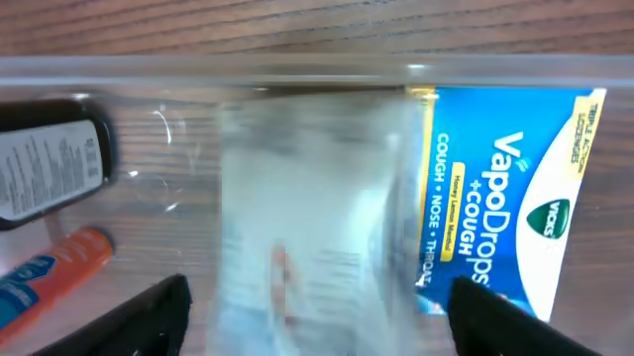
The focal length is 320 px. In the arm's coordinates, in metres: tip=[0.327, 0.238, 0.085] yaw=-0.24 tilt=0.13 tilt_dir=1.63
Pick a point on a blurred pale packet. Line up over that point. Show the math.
Blurred pale packet: at (308, 198)
Where the gripper would land: (318, 223)
Gap right in the picture ~ -0.005 m
Gap up in the picture ~ 0.011 m
Picture right, in the arm's axes = (cos(yaw), sin(yaw)) = (cos(-0.24), sin(-0.24)) = (0.971, -0.238)
Picture up, in the arm's axes = (-sin(yaw), cos(yaw)) = (0.238, 0.971)
Move = gap right * picture right + gap up * picture up = -0.005 * (0.971, -0.238) + 0.011 * (0.238, 0.971) = (-0.002, 0.012) m
Target = tip + move = (0.327, 0.238) + (-0.002, 0.012) = (0.325, 0.250) m
Distance to move = sqrt((-0.002)**2 + 0.012**2) = 0.012 m
Lined up to begin with (within 0.02 m)? 0.012 < 0.02, so yes
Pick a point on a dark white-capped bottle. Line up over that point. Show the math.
Dark white-capped bottle: at (50, 157)
Where the gripper would land: (318, 223)
Gap right in the picture ~ -0.123 m
Gap up in the picture ~ 0.026 m
Picture right, in the arm's axes = (cos(yaw), sin(yaw)) = (cos(-0.24), sin(-0.24)) = (0.971, -0.238)
Picture up, in the arm's axes = (-sin(yaw), cos(yaw)) = (0.238, 0.971)
Move = gap right * picture right + gap up * picture up = -0.123 * (0.971, -0.238) + 0.026 * (0.238, 0.971) = (-0.113, 0.055) m
Target = tip + move = (0.327, 0.238) + (-0.113, 0.055) = (0.214, 0.293) m
Distance to move = sqrt((-0.113)**2 + 0.055**2) = 0.126 m
Lined up to begin with (within 0.02 m)? 0.126 >= 0.02, so no
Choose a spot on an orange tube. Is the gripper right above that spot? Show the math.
Orange tube: at (54, 267)
Where the gripper would land: (318, 223)
Gap right in the picture ~ -0.140 m
Gap up in the picture ~ -0.036 m
Picture right, in the arm's axes = (cos(yaw), sin(yaw)) = (cos(-0.24), sin(-0.24)) = (0.971, -0.238)
Picture up, in the arm's axes = (-sin(yaw), cos(yaw)) = (0.238, 0.971)
Move = gap right * picture right + gap up * picture up = -0.140 * (0.971, -0.238) + (-0.036) * (0.238, 0.971) = (-0.145, -0.002) m
Target = tip + move = (0.327, 0.238) + (-0.145, -0.002) = (0.182, 0.236) m
Distance to move = sqrt((-0.145)**2 + (-0.002)**2) = 0.145 m
Lined up (within 0.02 m)? 0.145 >= 0.02, so no
